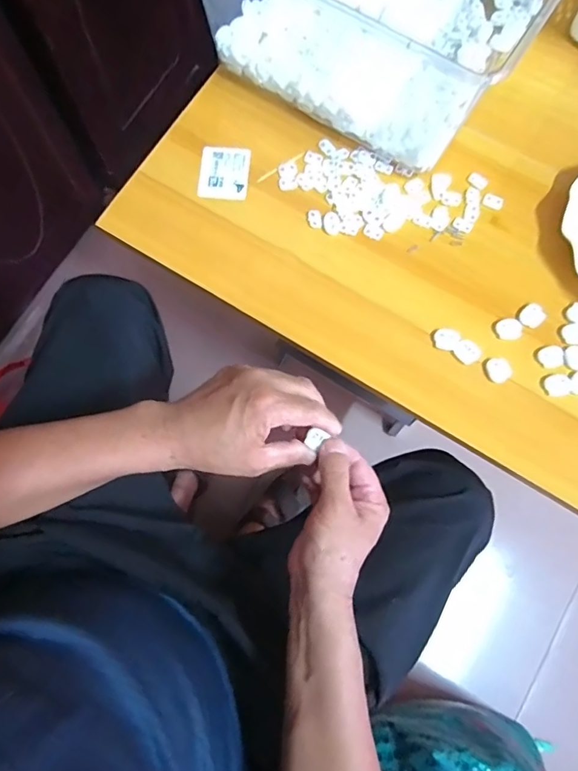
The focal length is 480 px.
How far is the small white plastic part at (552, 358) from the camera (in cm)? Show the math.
Opposite edges: (535, 359), (569, 359)
Actual size ≈ 3.1 cm
Size in the image = 569 − 535 = 34 px
Distance = focal length × actual size ÷ size in the image = 480 × 3.1 ÷ 34 = 43.8 cm
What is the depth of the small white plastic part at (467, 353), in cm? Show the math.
Opposite edges: (456, 343), (478, 361)
Actual size ≈ 2.6 cm
Size in the image = √((478 − 456)² + (361 − 343)²) = 28 px
Distance = focal length × actual size ÷ size in the image = 480 × 2.6 ÷ 28 = 44.6 cm
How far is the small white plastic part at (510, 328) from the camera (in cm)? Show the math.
Opposite edges: (493, 329), (523, 329)
Actual size ≈ 2.8 cm
Size in the image = 523 − 493 = 30 px
Distance = focal length × actual size ÷ size in the image = 480 × 2.8 ÷ 30 = 44.8 cm
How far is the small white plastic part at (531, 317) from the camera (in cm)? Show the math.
Opposite edges: (522, 325), (541, 306)
Actual size ≈ 2.5 cm
Size in the image = √((541 − 522)² + (325 − 306)²) = 27 px
Distance = focal length × actual size ÷ size in the image = 480 × 2.5 ÷ 27 = 44.4 cm
